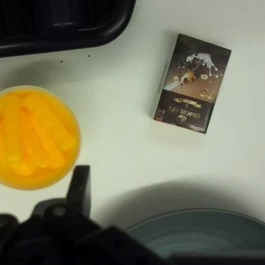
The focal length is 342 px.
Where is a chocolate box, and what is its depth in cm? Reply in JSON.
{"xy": [192, 85], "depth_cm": 29.4}
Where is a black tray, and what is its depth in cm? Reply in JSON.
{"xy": [1, 43], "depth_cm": 25.2}
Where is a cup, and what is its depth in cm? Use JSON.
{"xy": [27, 138], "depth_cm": 25.6}
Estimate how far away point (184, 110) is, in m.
0.30
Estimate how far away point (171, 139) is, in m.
0.32
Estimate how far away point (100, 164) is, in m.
0.32
